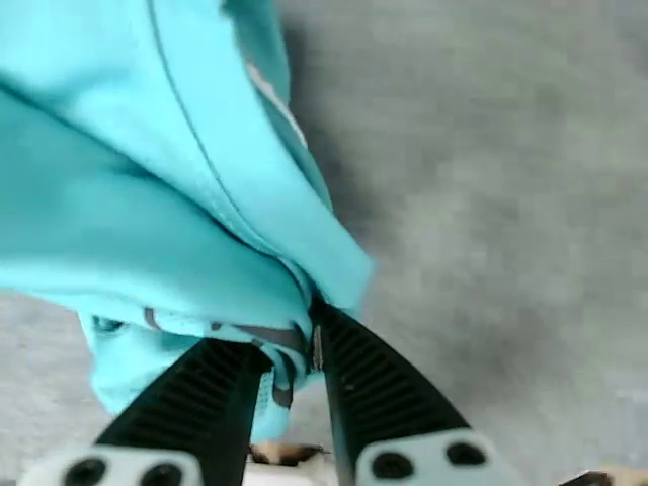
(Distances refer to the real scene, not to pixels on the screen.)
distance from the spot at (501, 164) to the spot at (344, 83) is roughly 7 cm
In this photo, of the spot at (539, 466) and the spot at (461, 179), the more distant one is the spot at (539, 466).
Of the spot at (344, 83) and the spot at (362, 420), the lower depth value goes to the spot at (362, 420).
